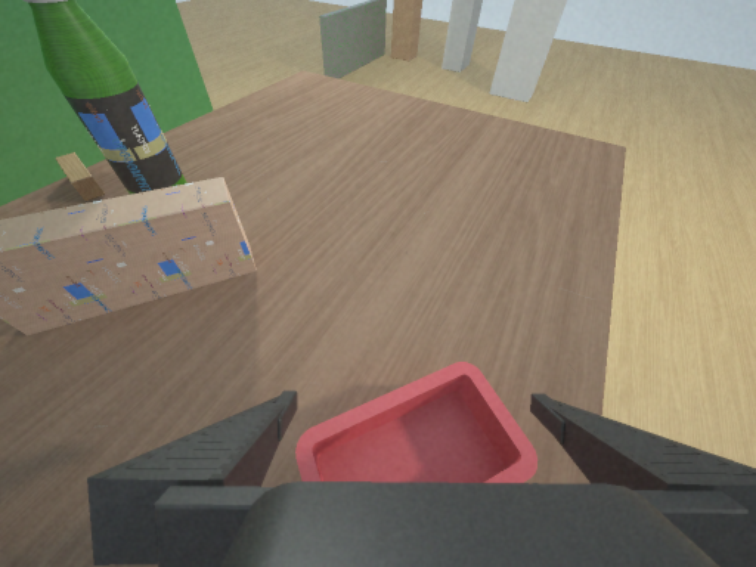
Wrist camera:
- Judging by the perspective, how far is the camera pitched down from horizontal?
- 50°
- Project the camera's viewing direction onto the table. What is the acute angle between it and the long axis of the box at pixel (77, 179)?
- 46°
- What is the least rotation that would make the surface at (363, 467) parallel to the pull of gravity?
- 90°
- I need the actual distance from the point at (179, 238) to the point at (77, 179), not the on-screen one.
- 18.6 cm
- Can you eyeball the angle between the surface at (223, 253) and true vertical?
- 0°
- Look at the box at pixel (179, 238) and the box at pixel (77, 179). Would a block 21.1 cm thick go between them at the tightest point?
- No
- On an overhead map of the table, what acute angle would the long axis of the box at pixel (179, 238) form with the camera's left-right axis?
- 24°
